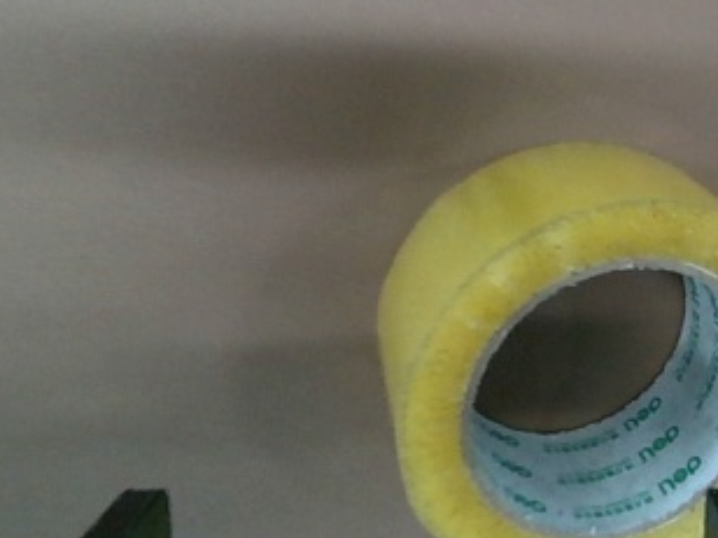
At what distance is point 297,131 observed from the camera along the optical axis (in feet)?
0.74

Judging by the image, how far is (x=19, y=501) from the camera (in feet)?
0.85

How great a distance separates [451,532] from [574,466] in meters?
0.05

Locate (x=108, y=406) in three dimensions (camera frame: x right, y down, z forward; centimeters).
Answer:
(-6.3, 3.4, 24.9)

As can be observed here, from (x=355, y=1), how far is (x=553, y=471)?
0.450ft

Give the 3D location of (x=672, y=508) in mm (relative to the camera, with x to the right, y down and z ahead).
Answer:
(82, 62, 233)

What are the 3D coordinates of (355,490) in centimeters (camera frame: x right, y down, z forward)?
(0.0, 6.2, 26.7)

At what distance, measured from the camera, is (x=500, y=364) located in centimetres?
25.7

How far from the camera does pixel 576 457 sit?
0.844 feet

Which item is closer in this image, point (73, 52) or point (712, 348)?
point (73, 52)

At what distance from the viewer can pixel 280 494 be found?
265 mm

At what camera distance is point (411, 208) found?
0.770 ft

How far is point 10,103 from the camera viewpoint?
0.711 feet

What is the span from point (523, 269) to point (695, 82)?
0.08 metres

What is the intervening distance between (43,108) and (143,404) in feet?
0.27

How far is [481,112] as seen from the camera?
22.6 cm

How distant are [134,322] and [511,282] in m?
0.10

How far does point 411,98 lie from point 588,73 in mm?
46

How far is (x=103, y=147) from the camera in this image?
222 mm

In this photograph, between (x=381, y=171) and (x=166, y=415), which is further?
(x=166, y=415)
